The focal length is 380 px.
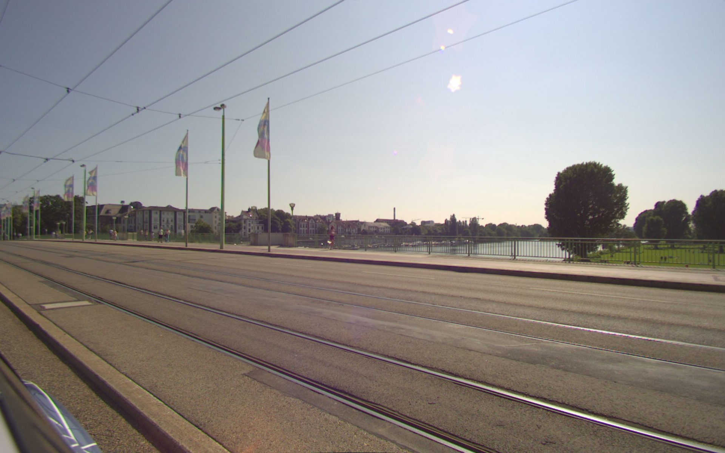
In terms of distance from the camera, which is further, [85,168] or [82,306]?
[85,168]

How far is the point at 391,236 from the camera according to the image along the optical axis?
23896mm

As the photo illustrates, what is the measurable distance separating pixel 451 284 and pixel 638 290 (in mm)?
4878

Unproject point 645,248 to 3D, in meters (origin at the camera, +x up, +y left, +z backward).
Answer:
(-0.93, -11.85, -15.49)

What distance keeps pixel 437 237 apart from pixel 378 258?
415cm

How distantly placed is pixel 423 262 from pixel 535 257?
580 cm

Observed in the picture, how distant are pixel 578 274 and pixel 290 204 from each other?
866 inches

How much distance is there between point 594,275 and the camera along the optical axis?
1213cm

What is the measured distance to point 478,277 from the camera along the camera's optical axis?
1288 centimetres

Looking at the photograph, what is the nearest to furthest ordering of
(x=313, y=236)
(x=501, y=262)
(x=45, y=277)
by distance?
(x=45, y=277), (x=501, y=262), (x=313, y=236)

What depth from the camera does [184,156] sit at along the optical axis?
32424 millimetres

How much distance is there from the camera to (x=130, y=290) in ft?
29.2

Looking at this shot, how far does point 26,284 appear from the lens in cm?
989

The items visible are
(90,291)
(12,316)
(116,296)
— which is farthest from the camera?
(90,291)

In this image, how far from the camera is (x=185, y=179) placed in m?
32.6

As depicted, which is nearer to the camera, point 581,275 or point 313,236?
point 581,275

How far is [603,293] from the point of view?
31.2 feet

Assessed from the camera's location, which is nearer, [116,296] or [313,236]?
[116,296]

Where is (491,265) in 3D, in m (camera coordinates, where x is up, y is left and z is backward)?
(-1.61, -5.46, -15.35)

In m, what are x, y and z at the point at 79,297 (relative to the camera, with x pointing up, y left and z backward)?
(-1.46, 5.80, -7.89)

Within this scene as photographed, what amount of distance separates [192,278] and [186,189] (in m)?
23.8

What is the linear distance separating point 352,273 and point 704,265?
13362mm

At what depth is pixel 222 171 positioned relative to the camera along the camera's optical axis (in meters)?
28.7
